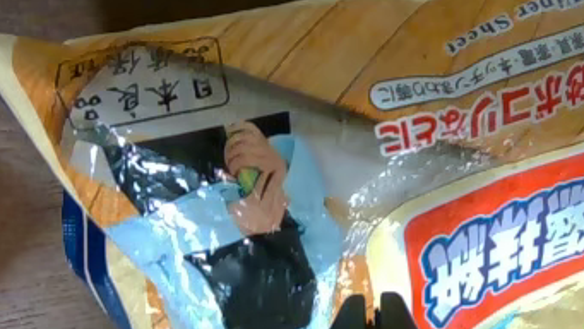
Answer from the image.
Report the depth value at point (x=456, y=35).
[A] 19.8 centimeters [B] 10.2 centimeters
[B]
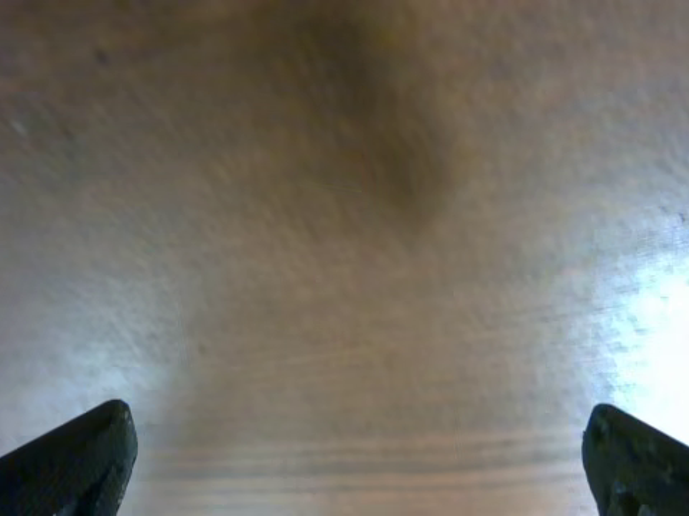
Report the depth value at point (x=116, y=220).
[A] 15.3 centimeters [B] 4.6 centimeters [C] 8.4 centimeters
[A]
